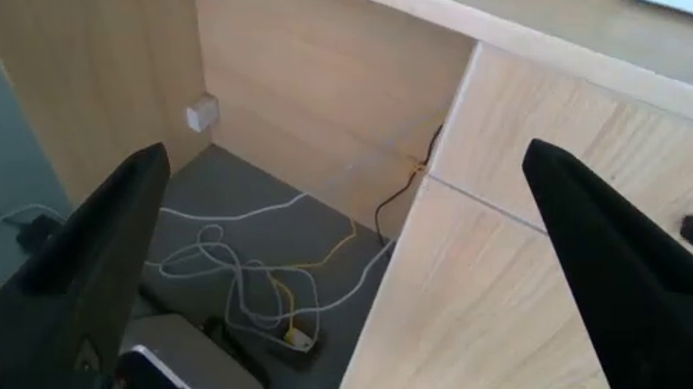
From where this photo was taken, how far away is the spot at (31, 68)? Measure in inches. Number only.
32.5
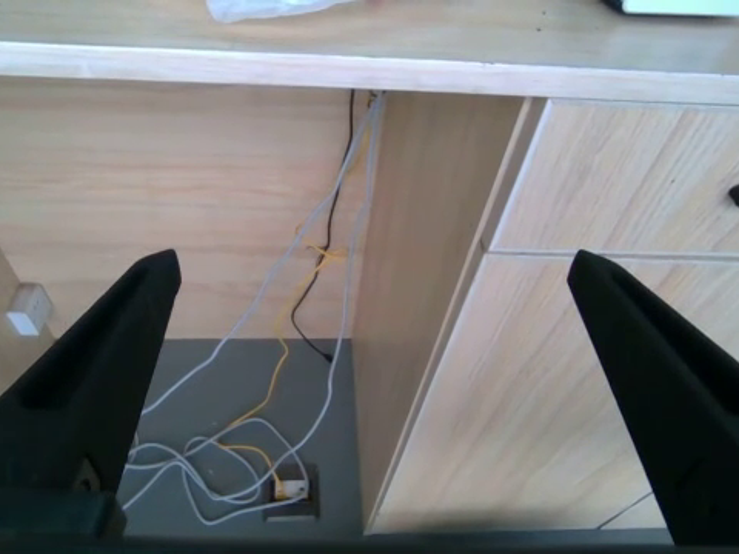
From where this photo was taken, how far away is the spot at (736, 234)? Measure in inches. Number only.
16.7
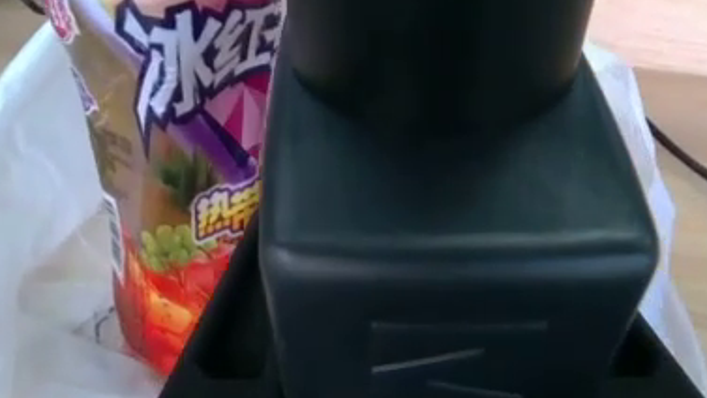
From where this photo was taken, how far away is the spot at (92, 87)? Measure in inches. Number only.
6.0
